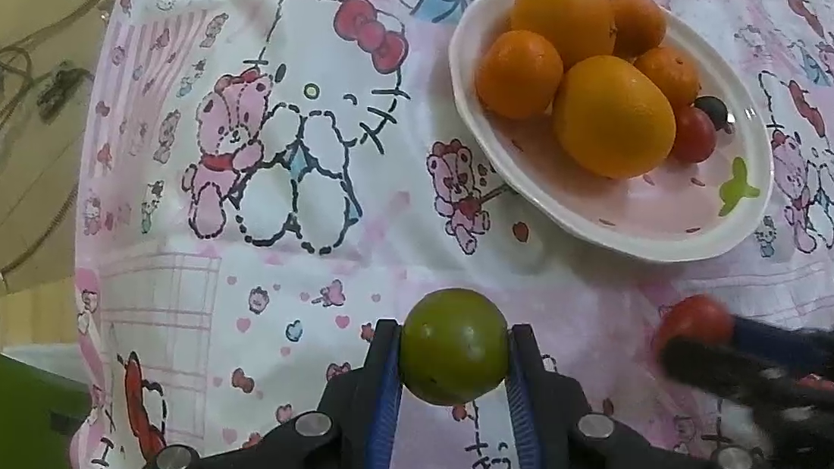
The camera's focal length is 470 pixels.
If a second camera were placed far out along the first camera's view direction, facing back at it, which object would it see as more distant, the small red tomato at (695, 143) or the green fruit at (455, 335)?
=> the green fruit
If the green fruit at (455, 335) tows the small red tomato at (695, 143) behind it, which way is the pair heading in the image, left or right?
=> left
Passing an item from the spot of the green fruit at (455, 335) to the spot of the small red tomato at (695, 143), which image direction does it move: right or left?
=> right
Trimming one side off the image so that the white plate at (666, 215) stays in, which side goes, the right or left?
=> left
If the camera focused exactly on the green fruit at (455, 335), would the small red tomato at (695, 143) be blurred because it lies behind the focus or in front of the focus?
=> behind the focus
